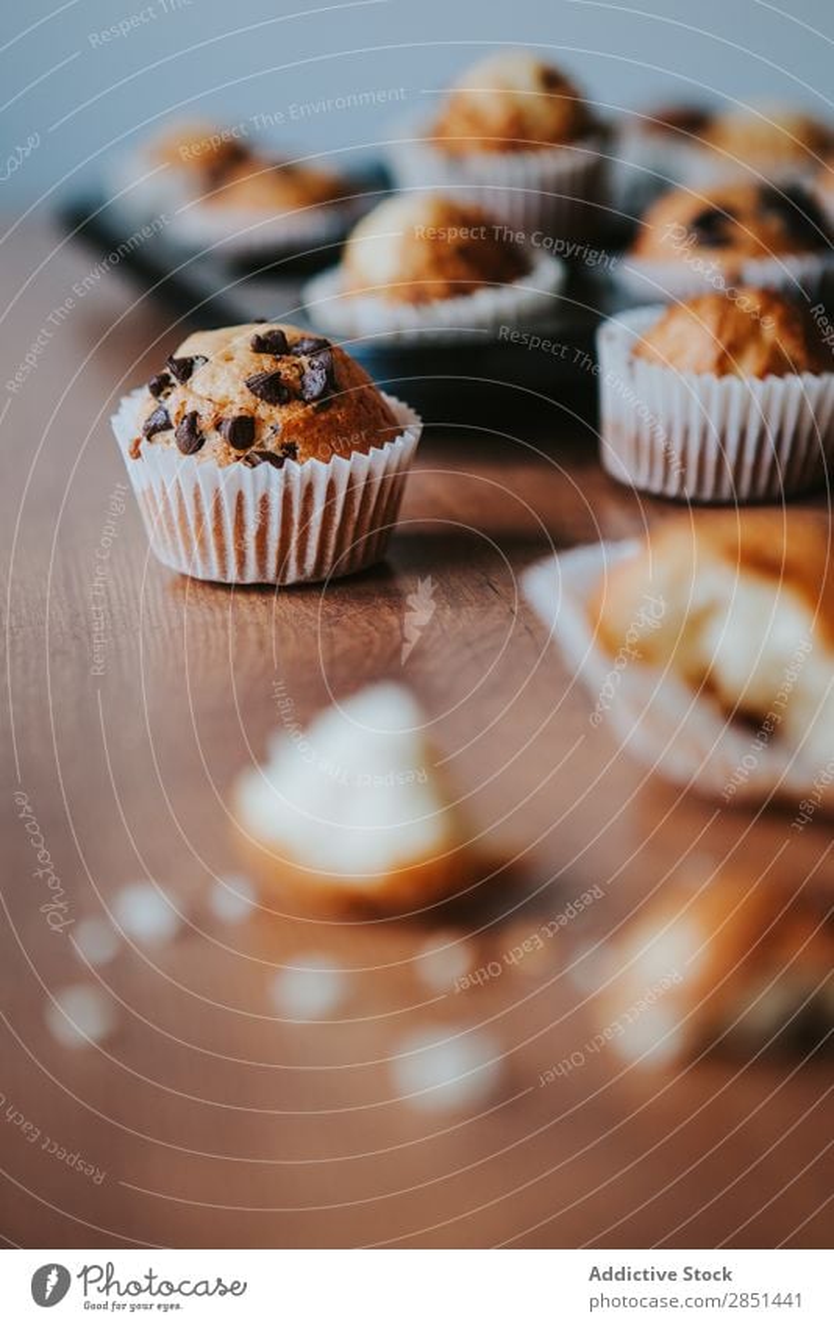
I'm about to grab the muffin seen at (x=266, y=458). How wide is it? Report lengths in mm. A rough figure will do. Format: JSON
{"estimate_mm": 66}

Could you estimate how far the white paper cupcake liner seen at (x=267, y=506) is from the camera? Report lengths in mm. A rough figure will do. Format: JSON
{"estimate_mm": 456}

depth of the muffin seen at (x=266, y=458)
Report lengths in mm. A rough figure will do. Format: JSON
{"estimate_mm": 453}

